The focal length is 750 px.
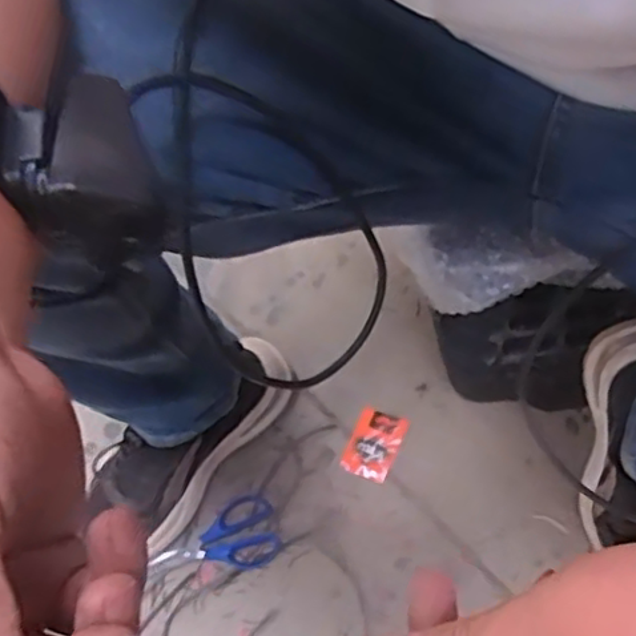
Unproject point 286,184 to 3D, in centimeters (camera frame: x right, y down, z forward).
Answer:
(-1.1, -6.4, 40.6)

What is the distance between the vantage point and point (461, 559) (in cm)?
71.8

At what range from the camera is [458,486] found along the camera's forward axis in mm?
750

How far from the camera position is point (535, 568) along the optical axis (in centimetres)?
69.5

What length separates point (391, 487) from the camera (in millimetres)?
757

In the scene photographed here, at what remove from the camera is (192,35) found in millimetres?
380

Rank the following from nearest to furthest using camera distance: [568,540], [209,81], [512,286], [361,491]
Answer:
1. [209,81]
2. [512,286]
3. [568,540]
4. [361,491]

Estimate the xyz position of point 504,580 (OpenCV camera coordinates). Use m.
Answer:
(0.189, 0.264, 0.699)

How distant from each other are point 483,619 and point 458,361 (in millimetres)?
521

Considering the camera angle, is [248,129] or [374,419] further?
[374,419]

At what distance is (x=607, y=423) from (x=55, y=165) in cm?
52.9

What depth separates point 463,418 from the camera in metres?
0.770

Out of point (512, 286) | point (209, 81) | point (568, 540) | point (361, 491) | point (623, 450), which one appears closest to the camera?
point (209, 81)

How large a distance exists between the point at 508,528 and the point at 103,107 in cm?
57.6

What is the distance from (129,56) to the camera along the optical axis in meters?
0.369

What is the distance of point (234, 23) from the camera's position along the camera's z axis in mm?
383

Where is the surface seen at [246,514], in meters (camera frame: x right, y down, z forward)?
(-0.068, 0.207, 0.776)

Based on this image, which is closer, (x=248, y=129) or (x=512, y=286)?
(x=248, y=129)

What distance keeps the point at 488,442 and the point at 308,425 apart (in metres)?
0.192

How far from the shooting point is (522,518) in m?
0.722

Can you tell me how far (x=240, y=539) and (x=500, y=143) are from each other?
0.520m

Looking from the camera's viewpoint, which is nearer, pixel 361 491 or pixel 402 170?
pixel 402 170

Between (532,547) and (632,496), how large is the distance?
14.8cm
